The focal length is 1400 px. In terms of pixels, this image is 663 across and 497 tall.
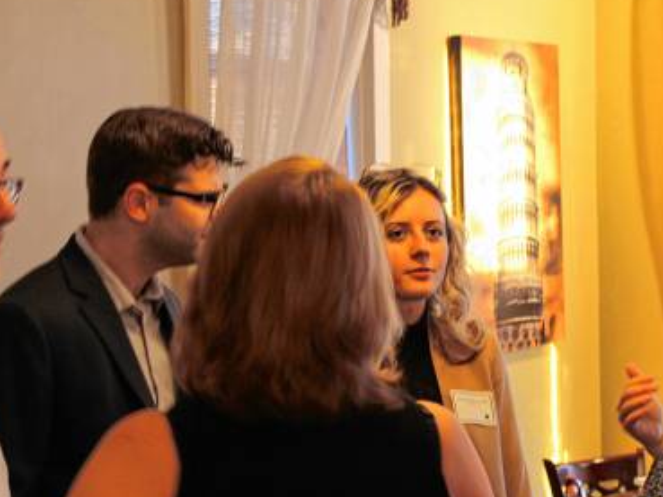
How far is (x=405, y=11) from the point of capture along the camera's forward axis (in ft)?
16.2

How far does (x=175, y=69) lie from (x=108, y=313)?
1680mm

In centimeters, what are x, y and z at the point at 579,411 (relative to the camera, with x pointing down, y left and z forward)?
(70, -106, 595)

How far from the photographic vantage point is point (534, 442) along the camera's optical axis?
223 inches

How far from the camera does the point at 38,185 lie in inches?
145

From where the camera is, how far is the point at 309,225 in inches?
64.2

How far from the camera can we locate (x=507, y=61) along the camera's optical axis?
5.45 meters

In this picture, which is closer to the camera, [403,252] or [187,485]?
[187,485]

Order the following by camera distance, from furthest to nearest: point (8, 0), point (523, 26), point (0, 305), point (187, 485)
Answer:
point (523, 26), point (8, 0), point (0, 305), point (187, 485)

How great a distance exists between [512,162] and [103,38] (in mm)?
2086

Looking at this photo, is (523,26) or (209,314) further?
(523,26)

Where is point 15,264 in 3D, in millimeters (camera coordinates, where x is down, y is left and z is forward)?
(42, 799, 3615)

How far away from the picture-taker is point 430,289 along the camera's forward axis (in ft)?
8.77

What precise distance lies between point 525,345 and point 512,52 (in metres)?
1.16

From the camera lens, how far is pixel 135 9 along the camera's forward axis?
3.97 m

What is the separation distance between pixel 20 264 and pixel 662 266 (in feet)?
10.5

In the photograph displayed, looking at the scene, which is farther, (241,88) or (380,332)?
(241,88)

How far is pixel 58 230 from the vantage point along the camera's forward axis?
146 inches

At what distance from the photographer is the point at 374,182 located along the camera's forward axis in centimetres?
277

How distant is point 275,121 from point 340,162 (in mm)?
659

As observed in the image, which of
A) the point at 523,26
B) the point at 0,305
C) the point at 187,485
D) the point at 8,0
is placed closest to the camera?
the point at 187,485

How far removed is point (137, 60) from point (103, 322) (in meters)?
1.62

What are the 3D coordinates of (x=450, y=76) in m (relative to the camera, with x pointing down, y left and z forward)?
(-0.64, -0.44, 5.23)
